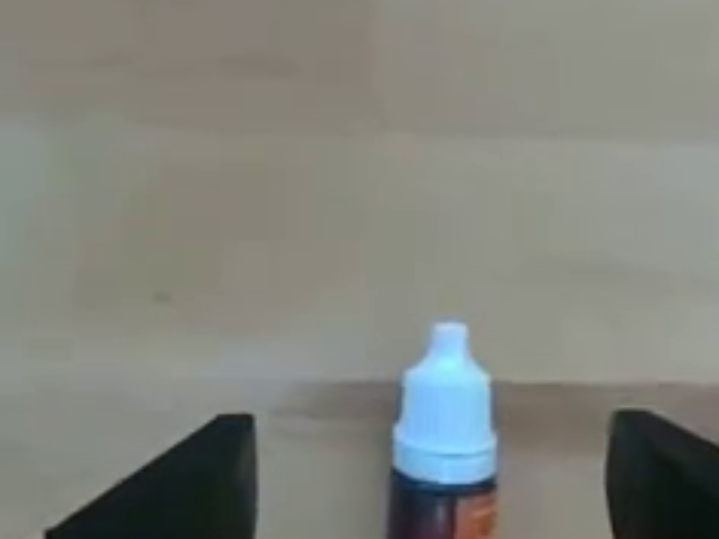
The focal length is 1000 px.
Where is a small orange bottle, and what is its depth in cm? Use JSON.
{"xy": [443, 436], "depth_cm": 16.7}
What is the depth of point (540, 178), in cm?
17.4
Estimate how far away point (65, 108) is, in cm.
16.9
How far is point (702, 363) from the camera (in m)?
0.181
